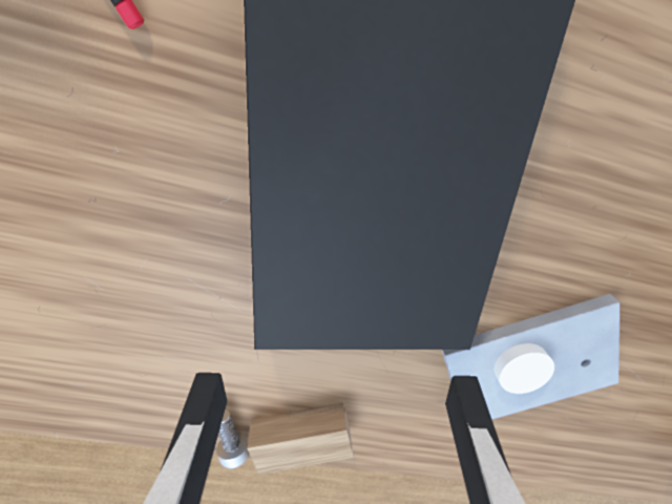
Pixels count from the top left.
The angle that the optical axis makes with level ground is 61 degrees.
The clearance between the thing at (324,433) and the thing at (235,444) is 4 millimetres.
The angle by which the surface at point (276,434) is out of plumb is 0 degrees.
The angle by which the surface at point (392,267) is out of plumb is 90 degrees.
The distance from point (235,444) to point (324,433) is 66 millimetres.
